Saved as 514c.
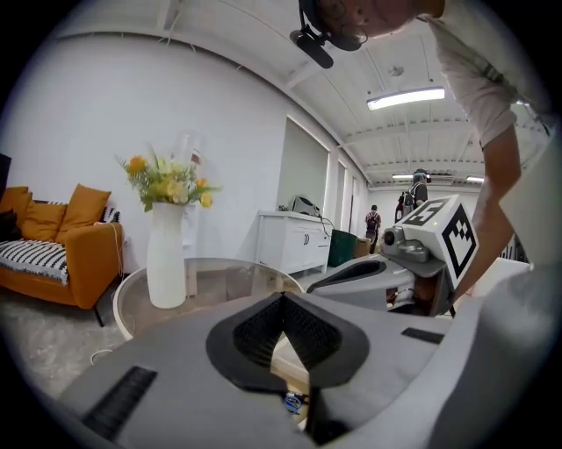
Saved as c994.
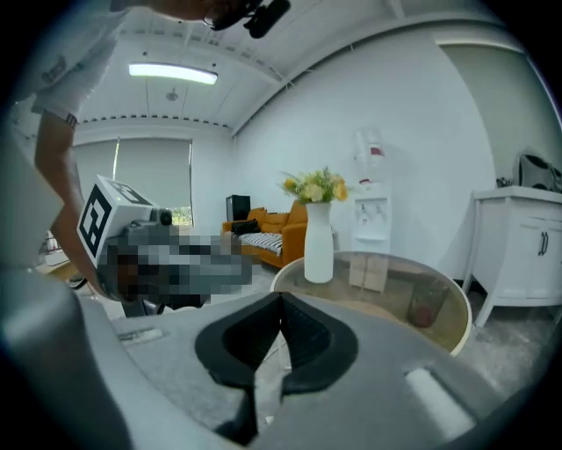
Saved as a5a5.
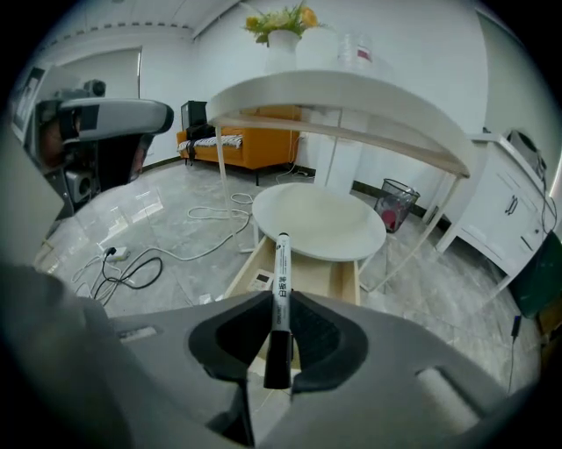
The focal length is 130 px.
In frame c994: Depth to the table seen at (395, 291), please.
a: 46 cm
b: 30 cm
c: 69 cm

b

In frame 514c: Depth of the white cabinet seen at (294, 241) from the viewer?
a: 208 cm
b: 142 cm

b

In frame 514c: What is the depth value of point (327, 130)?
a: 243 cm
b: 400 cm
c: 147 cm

a

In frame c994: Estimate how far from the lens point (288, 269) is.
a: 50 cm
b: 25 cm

a

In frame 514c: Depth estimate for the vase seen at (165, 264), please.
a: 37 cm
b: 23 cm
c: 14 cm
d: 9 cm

b

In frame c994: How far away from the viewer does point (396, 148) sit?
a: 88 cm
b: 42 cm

a

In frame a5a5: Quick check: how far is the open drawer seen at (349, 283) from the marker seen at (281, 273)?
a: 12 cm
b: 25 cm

b

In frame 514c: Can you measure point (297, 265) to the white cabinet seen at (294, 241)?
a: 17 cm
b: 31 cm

b

